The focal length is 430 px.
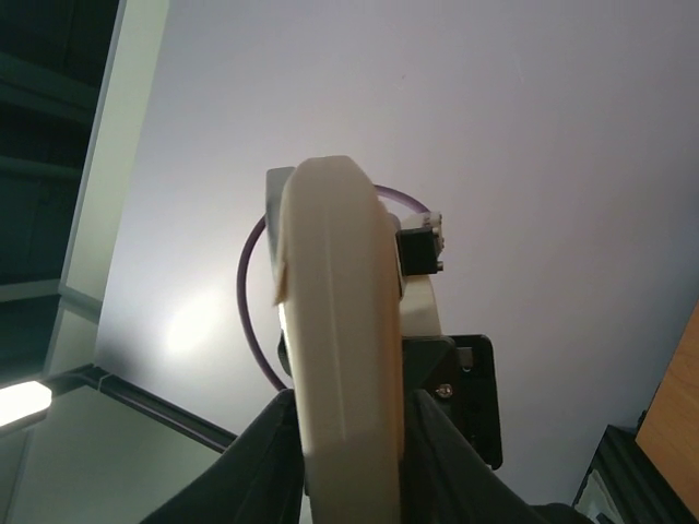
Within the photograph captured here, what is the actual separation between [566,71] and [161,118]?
0.69 m

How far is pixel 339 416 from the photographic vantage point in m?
0.07

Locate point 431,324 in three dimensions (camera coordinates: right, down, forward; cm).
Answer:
(4.2, 3.3, 21.9)

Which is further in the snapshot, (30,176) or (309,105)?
(30,176)

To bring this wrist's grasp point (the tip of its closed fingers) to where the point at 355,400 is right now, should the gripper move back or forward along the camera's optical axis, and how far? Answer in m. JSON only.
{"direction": "back", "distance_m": 0.028}

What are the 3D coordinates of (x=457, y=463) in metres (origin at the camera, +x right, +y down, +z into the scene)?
(0.015, 0.029, 0.060)

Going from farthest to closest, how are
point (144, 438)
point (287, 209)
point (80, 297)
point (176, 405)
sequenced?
point (80, 297)
point (144, 438)
point (176, 405)
point (287, 209)

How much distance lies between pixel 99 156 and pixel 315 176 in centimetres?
111.7

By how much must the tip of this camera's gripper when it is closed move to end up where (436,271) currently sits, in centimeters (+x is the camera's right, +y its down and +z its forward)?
(4.1, -2.7, 11.4)

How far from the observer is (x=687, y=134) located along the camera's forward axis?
56.0 centimetres

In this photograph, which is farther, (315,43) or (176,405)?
(176,405)

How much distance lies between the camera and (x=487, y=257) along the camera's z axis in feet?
2.12

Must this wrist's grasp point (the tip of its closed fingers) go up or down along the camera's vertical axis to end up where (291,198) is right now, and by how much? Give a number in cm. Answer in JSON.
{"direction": "up", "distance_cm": 4.2}

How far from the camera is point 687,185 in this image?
56.4cm

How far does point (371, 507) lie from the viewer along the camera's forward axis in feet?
0.23

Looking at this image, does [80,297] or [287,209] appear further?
[80,297]

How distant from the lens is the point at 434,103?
0.65 meters

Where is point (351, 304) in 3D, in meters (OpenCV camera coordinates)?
(0.000, 0.007, 0.066)

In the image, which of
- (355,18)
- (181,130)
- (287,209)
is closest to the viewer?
(287,209)

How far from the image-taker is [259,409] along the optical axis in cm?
78.3

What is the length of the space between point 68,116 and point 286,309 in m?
2.73

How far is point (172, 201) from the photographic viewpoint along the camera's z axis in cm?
79.9

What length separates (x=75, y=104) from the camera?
2258 mm

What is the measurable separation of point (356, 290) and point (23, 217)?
2.77 meters

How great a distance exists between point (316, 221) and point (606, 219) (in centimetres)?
64.7

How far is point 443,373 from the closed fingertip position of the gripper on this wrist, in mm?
101

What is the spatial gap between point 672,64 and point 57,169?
266.5cm
